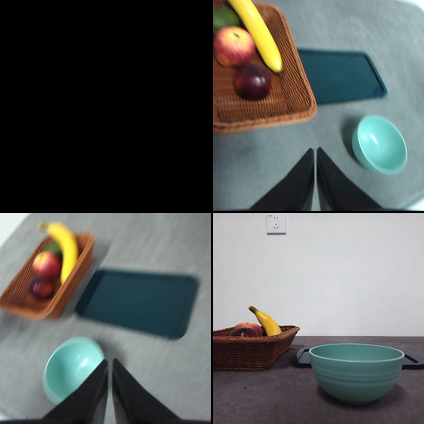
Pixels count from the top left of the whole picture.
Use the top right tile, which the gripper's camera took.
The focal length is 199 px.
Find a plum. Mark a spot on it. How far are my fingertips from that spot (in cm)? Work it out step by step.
Where the fingertips would meet: pixel (317, 153), depth ≈ 12.3 cm
Plum: pixel (253, 81), depth ≈ 33.6 cm
Forward = object depth − fingertip depth = 33.6 − 12.3 = 21.3 cm
Right of the fingertips ≈ -10.6 cm
Down from the fingertips ≈ -7.0 cm
Distance = √(forward² + right² + down²) = √(21.3² + (-10.6)² + (-7.0)²) = 24.8 cm
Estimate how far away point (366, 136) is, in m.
0.460
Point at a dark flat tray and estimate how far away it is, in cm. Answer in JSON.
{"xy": [341, 74], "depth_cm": 52.8}
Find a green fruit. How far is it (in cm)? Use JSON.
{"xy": [219, 19], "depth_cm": 37.2}
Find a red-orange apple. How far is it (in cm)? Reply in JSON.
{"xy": [234, 45], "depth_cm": 34.4}
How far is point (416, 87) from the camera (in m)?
0.655
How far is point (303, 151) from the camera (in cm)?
38.3
